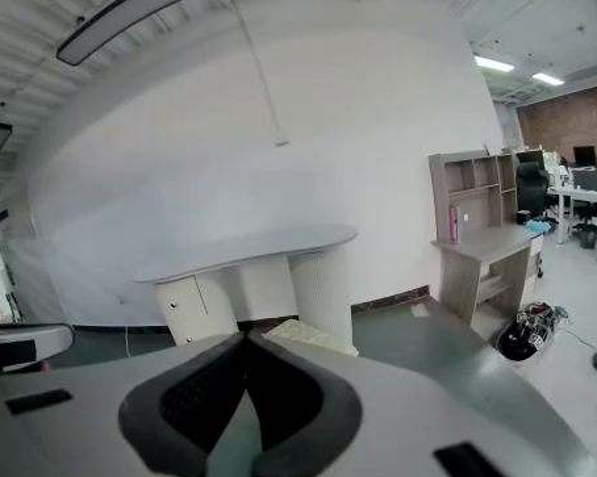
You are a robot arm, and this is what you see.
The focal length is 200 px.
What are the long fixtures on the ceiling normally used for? They are normally used to light up the room.
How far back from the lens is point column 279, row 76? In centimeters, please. 110.1
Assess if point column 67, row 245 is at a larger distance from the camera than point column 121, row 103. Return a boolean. true
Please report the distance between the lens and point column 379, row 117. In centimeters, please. 121.0
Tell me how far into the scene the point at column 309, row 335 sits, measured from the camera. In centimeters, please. 73.9
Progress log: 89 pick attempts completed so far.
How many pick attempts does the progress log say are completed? 89 pick attempts
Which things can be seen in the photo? There is a table with a curved top, a wooden desk with shelves, an office chair, ceiling lights and a black gripper.
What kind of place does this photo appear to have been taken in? An indoor office or workspace
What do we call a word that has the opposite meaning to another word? A word with the opposite meaning is called an antonym.
